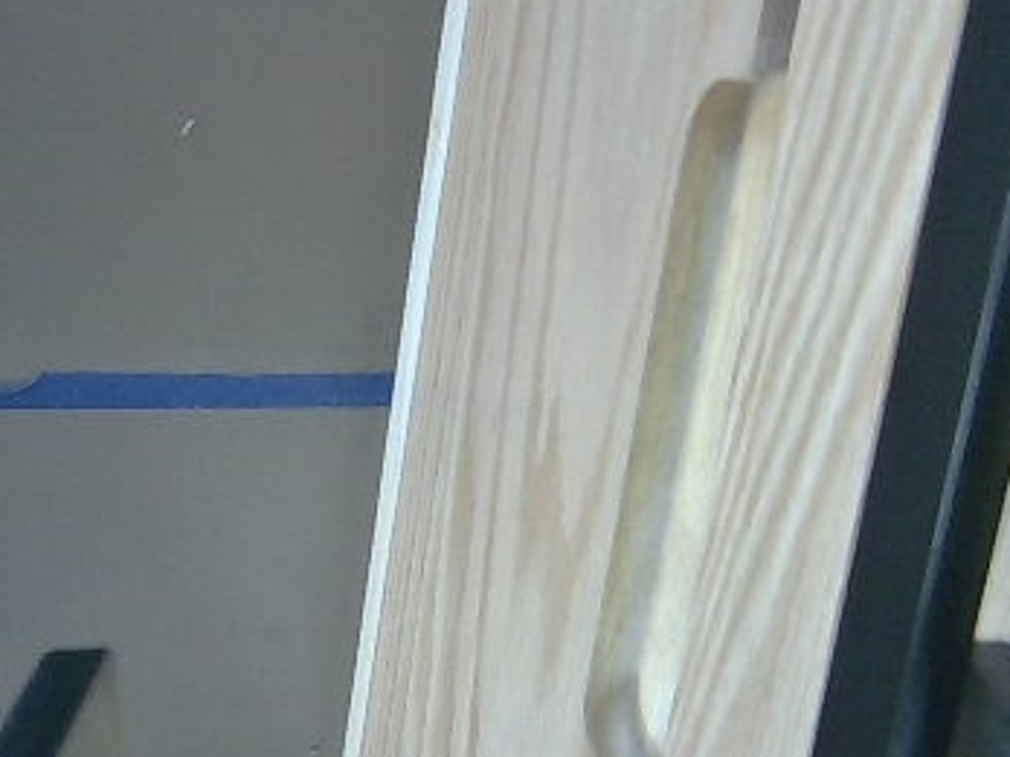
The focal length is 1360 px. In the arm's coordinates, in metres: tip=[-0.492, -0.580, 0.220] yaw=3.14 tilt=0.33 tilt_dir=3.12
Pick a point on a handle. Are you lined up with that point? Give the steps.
Handle: pixel (666, 520)
Where the gripper would land: (226, 344)
Offset right in the image ≈ 0.061 m
Offset up in the image ≈ -0.014 m
Image right, in the arm's axes = (cos(yaw), sin(yaw)) = (cos(3.14), sin(3.14)) = (-1.000, 0.002)
Image up, in the arm's axes = (-sin(yaw), cos(yaw)) = (-0.002, -1.000)
Move = offset right × image right + offset up × image up = 0.061 × (-1.000, 0.002) + (-0.014) × (-0.002, -1.000) = (-0.061, 0.014) m
Goal = tip + move = (-0.492, -0.580) + (-0.061, 0.014) = (-0.553, -0.566) m
Distance to move = √((-0.061)² + 0.014²) = 0.063 m
Lined up (within 0.02 m)? 0.063 ≥ 0.02, so no
